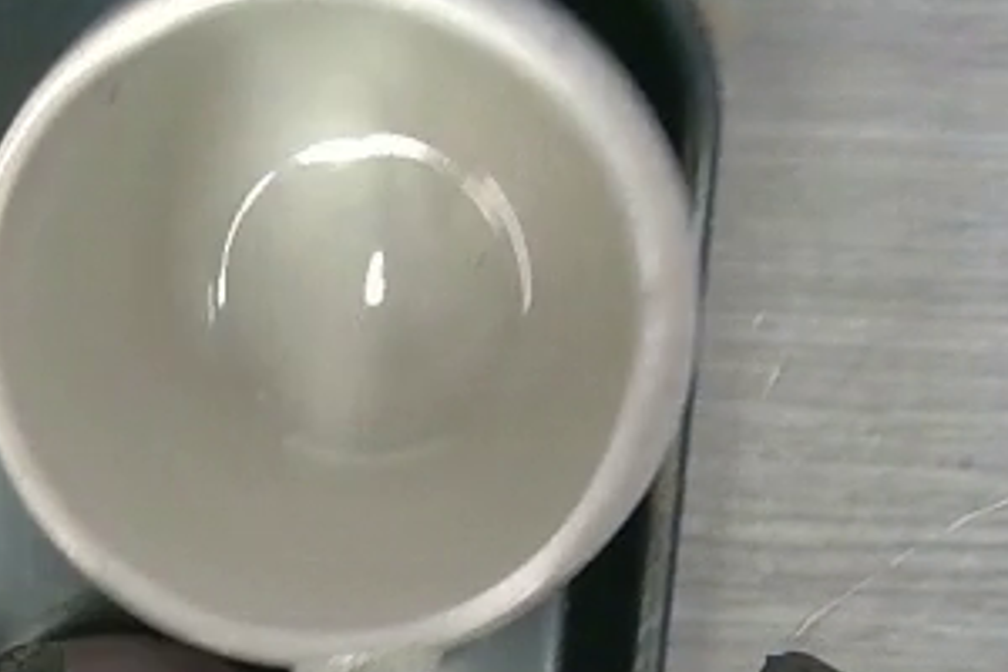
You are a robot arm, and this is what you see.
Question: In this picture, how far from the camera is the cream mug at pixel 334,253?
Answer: 22.7 centimetres

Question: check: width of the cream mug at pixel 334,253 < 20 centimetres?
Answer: yep

